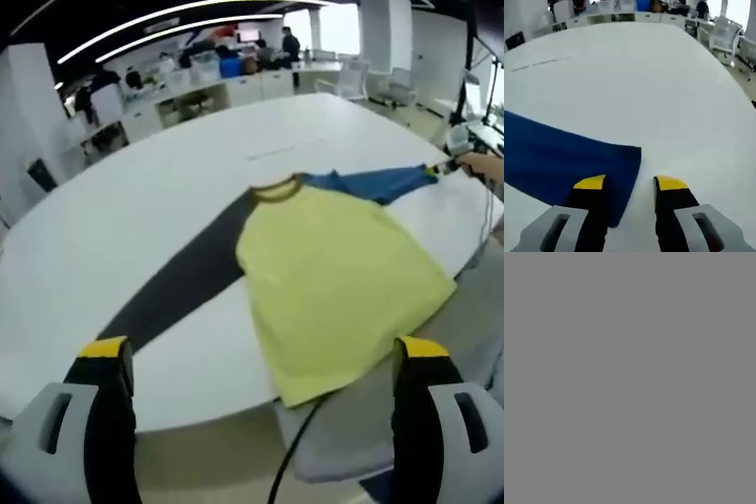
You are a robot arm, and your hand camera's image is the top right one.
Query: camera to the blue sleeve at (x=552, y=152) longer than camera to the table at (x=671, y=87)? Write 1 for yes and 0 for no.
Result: 0
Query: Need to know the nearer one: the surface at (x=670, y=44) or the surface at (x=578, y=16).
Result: The surface at (x=670, y=44), I think.
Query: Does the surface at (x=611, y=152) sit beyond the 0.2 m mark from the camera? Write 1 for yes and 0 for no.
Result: 0
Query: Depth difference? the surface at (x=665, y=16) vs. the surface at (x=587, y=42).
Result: by 1.059 m
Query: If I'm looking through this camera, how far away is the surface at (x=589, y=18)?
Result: It's roughly 1.630 m from the lens.
